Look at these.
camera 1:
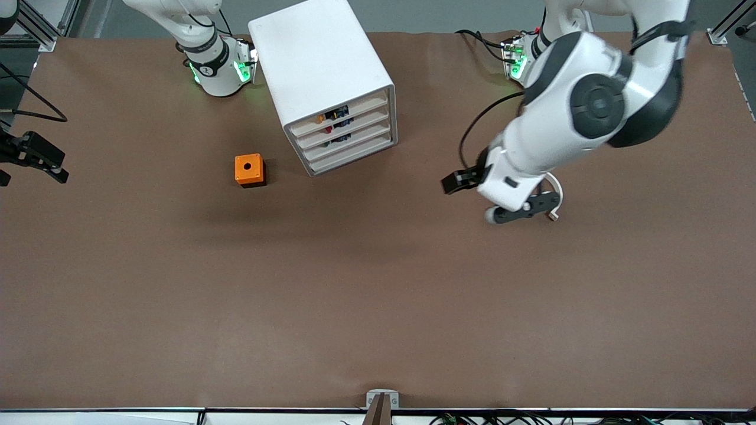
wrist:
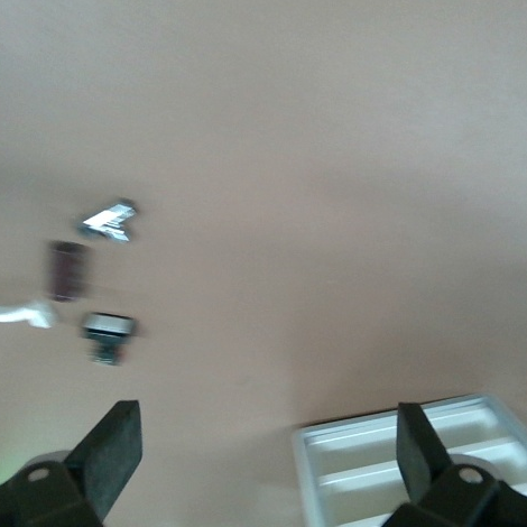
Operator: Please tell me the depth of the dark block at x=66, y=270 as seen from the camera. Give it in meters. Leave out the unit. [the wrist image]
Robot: 0.464
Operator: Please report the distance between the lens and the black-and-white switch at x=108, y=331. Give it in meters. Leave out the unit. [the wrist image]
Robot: 0.489
